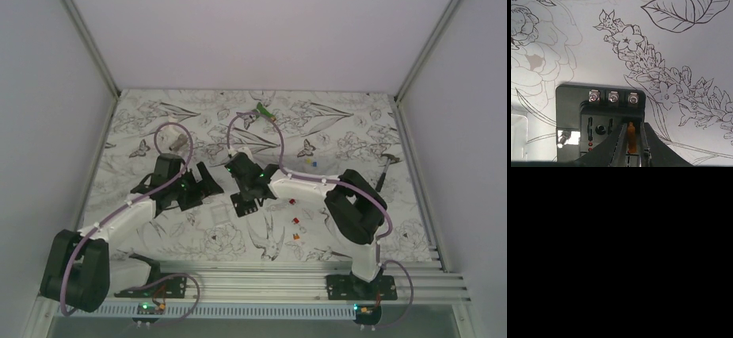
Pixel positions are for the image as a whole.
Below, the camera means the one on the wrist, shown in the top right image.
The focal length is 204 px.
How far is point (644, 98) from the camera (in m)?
0.163
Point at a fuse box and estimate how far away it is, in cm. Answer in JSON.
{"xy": [585, 125], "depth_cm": 15.1}
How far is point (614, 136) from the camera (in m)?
0.112
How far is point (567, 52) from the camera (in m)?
0.153
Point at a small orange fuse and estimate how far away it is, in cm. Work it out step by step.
Position in the image: (631, 135)
Opposite edges: (631, 122), (632, 153)
Apparent span = sqrt((632 - 631)^2 + (153 - 122)^2) = 31 px
Actual span ≈ 2.3 cm
Depth = focal length * actual span / apparent span = 204 * 2.3 / 31 = 15.1 cm
